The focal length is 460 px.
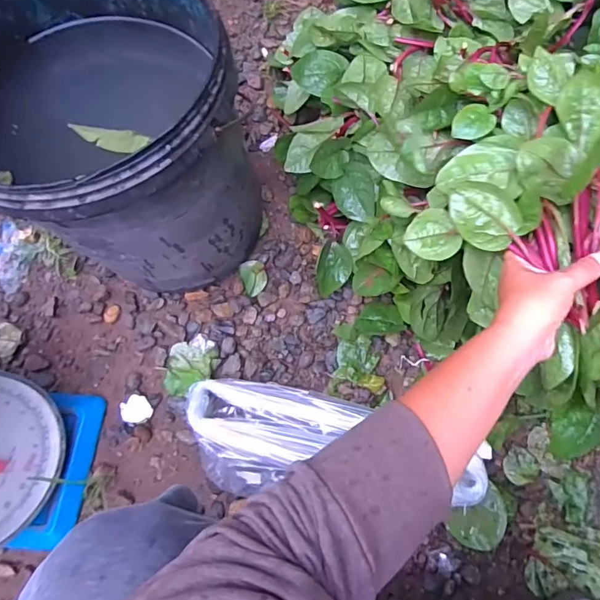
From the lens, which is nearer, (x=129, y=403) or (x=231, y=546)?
(x=231, y=546)

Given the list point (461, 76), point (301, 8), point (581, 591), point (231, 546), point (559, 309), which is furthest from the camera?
point (301, 8)

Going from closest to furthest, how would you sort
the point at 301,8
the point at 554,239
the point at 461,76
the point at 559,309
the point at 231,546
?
the point at 231,546
the point at 559,309
the point at 554,239
the point at 461,76
the point at 301,8

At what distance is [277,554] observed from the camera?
0.870 feet

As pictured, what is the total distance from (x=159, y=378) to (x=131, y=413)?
60 mm

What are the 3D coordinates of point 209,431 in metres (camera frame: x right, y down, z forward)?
(-0.108, 0.164, 0.613)

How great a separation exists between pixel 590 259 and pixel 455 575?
475 mm

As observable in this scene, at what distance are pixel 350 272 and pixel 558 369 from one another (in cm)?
37.2

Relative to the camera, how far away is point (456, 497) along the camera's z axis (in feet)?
1.876

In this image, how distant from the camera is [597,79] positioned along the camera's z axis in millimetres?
414

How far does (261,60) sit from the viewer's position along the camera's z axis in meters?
0.880

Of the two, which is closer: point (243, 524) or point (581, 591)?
point (243, 524)

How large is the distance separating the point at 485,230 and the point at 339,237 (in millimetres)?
326

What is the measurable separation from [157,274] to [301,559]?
463mm

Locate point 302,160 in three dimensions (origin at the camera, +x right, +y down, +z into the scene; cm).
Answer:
(0.8, -21.7, 68.9)

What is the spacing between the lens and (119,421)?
720mm

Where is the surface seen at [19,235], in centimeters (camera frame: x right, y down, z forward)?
(-45.4, -11.2, 80.5)

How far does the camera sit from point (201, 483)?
692mm

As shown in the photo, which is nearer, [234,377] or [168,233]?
[168,233]

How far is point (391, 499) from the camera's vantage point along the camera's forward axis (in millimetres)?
294

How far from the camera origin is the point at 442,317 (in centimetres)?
66.5

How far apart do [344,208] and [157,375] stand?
38.1cm

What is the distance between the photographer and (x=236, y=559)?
265 millimetres
